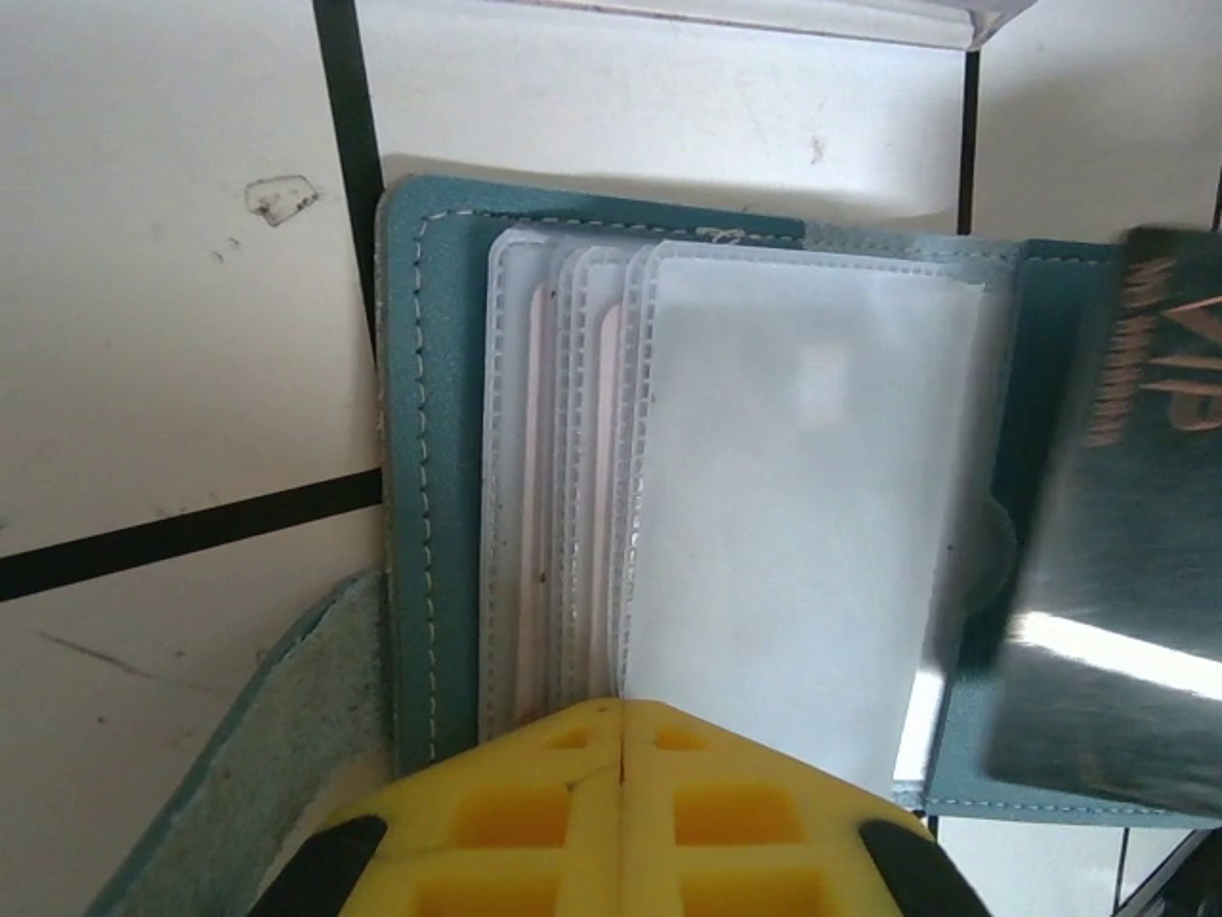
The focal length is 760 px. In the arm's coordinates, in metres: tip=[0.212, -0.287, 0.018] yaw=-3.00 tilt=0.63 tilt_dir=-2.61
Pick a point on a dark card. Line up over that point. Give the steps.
Dark card: at (1127, 554)
Going straight down, the gripper lands at: (572, 698)
Gap right in the picture ≈ 0.070 m
Gap up in the picture ≈ 0.017 m
Picture right, in the arm's axes = (cos(yaw), sin(yaw)) = (cos(-3.00), sin(-3.00)) = (-0.990, -0.141)
Picture up, in the arm's axes = (-sin(yaw), cos(yaw)) = (0.141, -0.990)
Move = gap right × picture right + gap up × picture up = 0.070 × (-0.990, -0.141) + 0.017 × (0.141, -0.990) = (-0.067, -0.027) m
Target = tip + move = (0.212, -0.287) + (-0.067, -0.027) = (0.145, -0.314) m
Length of the move = √((-0.067)² + (-0.027)²) = 0.072 m
Lined up before the move (within 0.02 m)? 0.072 ≥ 0.02, so no
